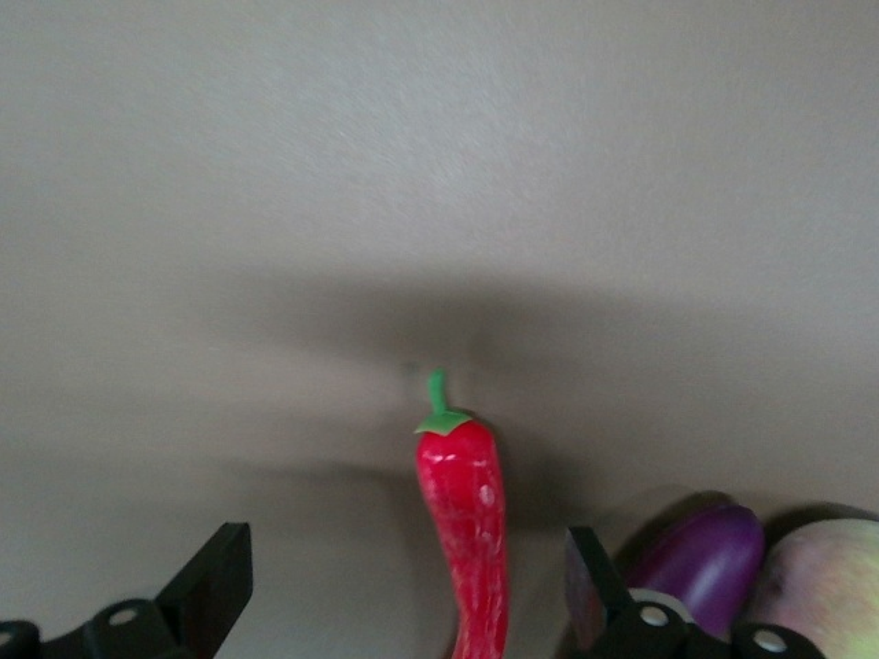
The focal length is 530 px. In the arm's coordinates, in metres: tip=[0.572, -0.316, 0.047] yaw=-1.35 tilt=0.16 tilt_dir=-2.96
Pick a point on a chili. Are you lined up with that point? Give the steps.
Chili: pixel (464, 529)
Spot straight below the gripper: (417, 466)
Gap right in the picture ≈ 0.017 m
Gap up in the picture ≈ -0.023 m
Picture right, in the arm's axes = (cos(yaw), sin(yaw)) = (cos(-1.35), sin(-1.35)) = (0.219, -0.976)
Picture up, in the arm's axes = (-sin(yaw), cos(yaw)) = (0.976, 0.219)
Move = gap right × picture right + gap up × picture up = 0.017 × (0.219, -0.976) + (-0.023) × (0.976, 0.219) = (-0.019, -0.022) m
Target = tip + move = (0.572, -0.316) + (-0.019, -0.022) = (0.553, -0.338) m
Length of the move = √((-0.019)² + (-0.022)²) = 0.029 m
Lined up (within 0.02 m)? 0.029 ≥ 0.02, so no
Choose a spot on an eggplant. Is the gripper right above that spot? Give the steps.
Eggplant: pixel (702, 558)
Spot straight below the gripper: (417, 466)
Gap right in the picture ≈ 0.109 m
Gap up in the picture ≈ -0.033 m
Picture right, in the arm's axes = (cos(yaw), sin(yaw)) = (cos(-1.35), sin(-1.35)) = (0.219, -0.976)
Picture up, in the arm's axes = (-sin(yaw), cos(yaw)) = (0.976, 0.219)
Move = gap right × picture right + gap up × picture up = 0.109 × (0.219, -0.976) + (-0.033) × (0.976, 0.219) = (-0.008, -0.114) m
Target = tip + move = (0.572, -0.316) + (-0.008, -0.114) = (0.564, -0.430) m
Length of the move = √((-0.008)² + (-0.114)²) = 0.114 m
Lined up (within 0.02 m)? 0.114 ≥ 0.02, so no
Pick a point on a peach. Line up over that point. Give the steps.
Peach: pixel (824, 582)
Spot straight below the gripper: (417, 466)
Gap right in the picture ≈ 0.143 m
Gap up in the picture ≈ -0.031 m
Picture right, in the arm's axes = (cos(yaw), sin(yaw)) = (cos(-1.35), sin(-1.35)) = (0.219, -0.976)
Picture up, in the arm's axes = (-sin(yaw), cos(yaw)) = (0.976, 0.219)
Move = gap right × picture right + gap up × picture up = 0.143 × (0.219, -0.976) + (-0.031) × (0.976, 0.219) = (0.001, -0.146) m
Target = tip + move = (0.572, -0.316) + (0.001, -0.146) = (0.573, -0.462) m
Length of the move = √(0.001² + (-0.146)²) = 0.146 m
Already lined up (within 0.02 m)? 0.146 ≥ 0.02, so no
